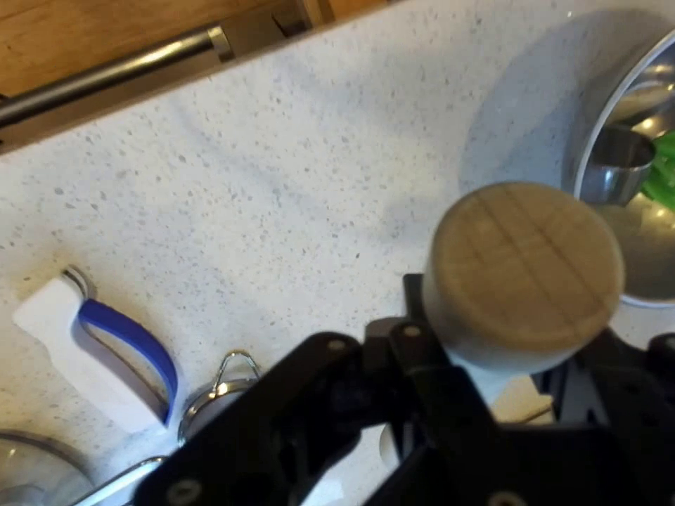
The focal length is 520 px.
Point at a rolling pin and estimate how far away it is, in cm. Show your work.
Pixel: (525, 271)
Endpoints: (433, 328), (606, 222)
Span in the image = sqrt((606 - 433)^2 + (328 - 222)^2) = 203 px
Actual span: about 4.6 cm
Distance = focal length * actual span / span in the image = 520 * 4.6 / 203 = 11.8 cm
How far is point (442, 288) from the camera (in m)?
0.112
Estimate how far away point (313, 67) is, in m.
0.310
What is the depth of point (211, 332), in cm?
37.7
